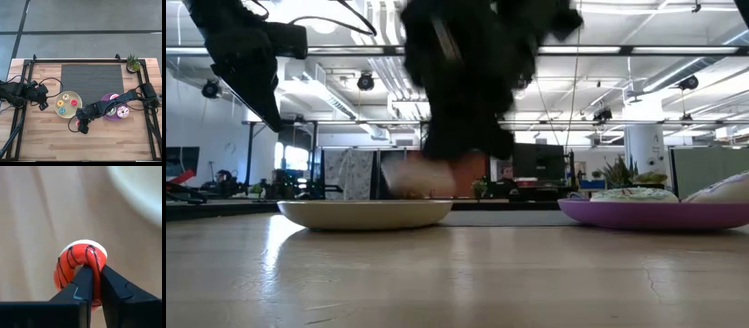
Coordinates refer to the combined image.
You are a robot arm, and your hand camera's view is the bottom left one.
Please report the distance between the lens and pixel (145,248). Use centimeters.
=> 12.0 centimeters
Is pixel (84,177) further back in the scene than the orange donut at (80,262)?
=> yes
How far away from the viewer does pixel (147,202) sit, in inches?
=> 4.0 inches
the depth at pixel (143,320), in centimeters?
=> 4.2 centimeters
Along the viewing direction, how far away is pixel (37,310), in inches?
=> 1.4 inches
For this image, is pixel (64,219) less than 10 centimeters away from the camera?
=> no
